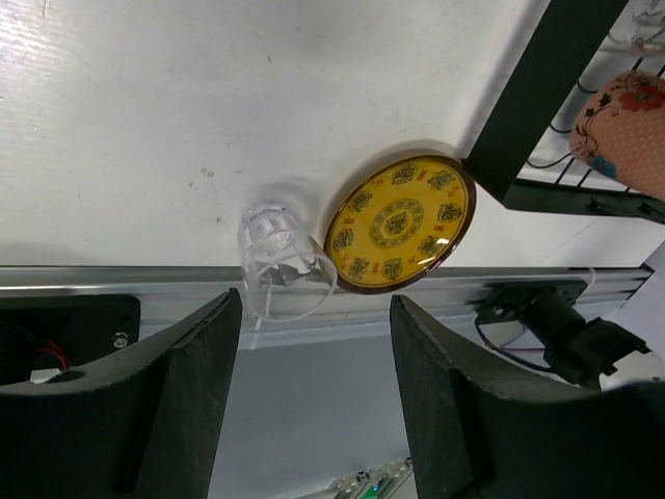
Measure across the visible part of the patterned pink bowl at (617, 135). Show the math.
Physical size ~ 8.2 cm
Opposite edges: (617, 77), (617, 180)
Size in pixels = 180 - 77 = 103 px
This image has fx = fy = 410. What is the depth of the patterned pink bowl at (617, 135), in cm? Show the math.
Distance from the camera = focal length * physical size / size in pixels = 410 * 8.2 / 103 = 32.6 cm
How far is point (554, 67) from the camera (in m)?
0.259
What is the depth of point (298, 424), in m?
0.556
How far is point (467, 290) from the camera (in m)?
0.499
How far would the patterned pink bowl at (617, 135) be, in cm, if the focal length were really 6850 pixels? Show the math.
Distance from the camera = focal length * physical size / size in pixels = 6850 * 8.2 / 103 = 545.3 cm
